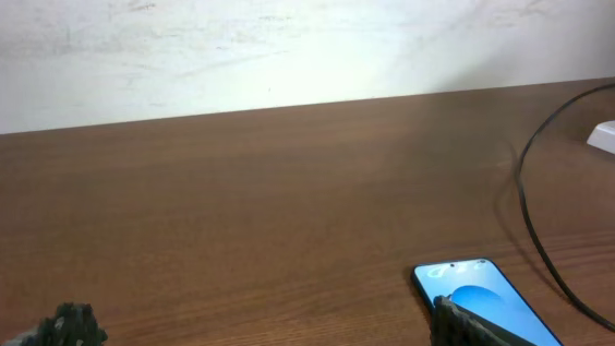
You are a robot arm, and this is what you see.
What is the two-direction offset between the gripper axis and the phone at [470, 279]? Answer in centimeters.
17.3 cm to the right / 12.2 cm down
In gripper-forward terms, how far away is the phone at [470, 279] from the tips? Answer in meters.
Around 0.166 m
